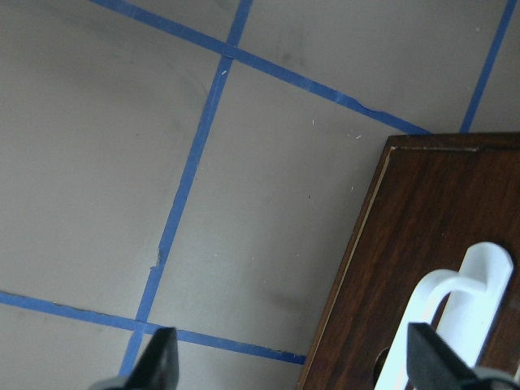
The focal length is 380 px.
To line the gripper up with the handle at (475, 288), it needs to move 3.9in right.
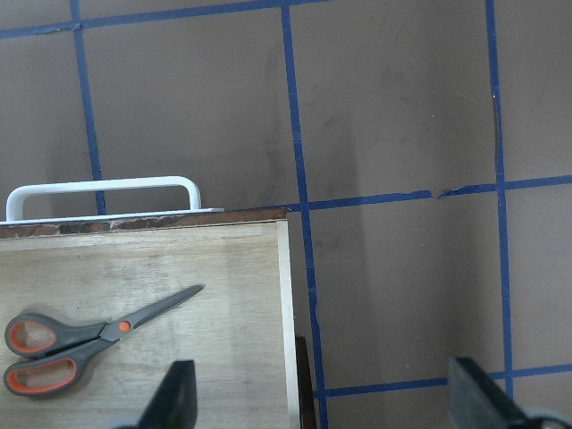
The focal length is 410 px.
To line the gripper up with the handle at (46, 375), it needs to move 9.2in left.
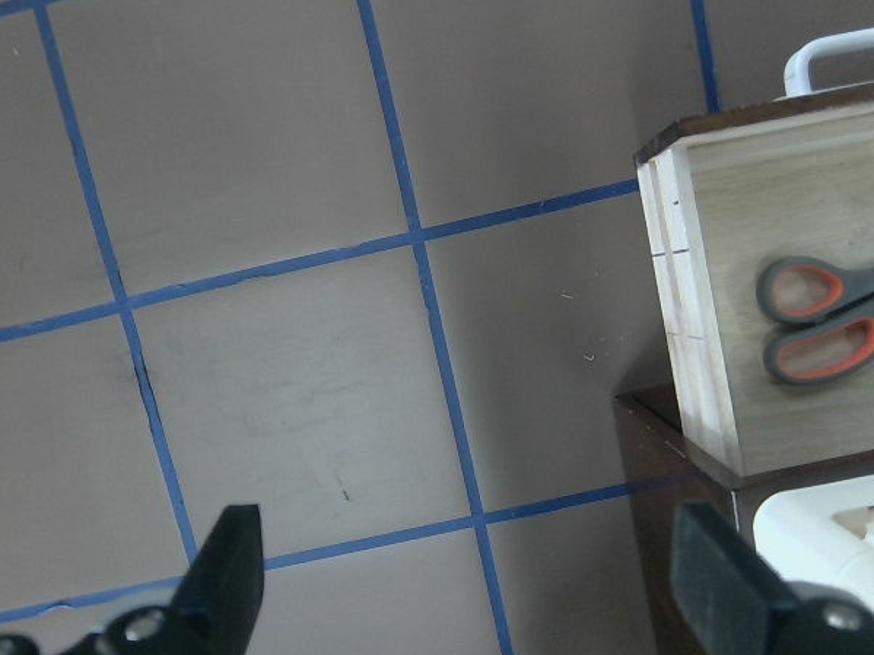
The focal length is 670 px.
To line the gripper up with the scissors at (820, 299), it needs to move 9.1in right.
